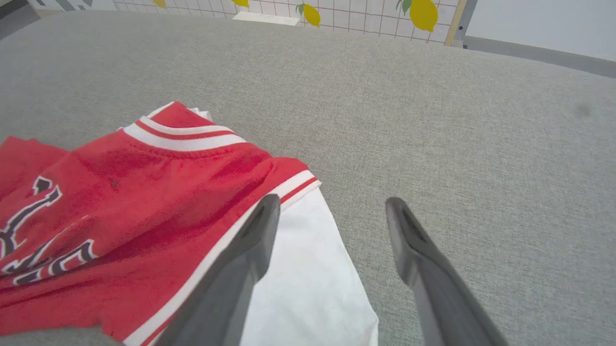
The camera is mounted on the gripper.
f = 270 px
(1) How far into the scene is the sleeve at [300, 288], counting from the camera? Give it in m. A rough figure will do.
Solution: 0.18
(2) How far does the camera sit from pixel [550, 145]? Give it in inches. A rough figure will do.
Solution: 9
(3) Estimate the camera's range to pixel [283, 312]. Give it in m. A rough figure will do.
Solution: 0.17
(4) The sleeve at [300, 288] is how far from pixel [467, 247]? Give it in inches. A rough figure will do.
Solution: 5
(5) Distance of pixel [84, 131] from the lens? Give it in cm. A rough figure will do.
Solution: 27
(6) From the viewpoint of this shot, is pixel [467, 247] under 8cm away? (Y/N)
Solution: N
